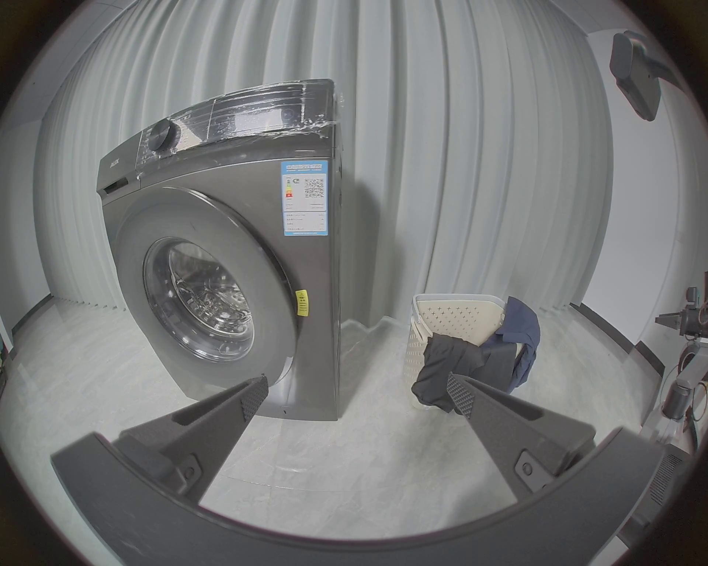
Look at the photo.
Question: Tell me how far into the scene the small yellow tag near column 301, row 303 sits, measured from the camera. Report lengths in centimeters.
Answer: 33.8

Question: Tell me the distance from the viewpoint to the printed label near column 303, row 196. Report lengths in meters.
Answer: 0.260

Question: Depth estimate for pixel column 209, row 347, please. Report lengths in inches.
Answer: 16.1

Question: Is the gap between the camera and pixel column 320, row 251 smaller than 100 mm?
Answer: no

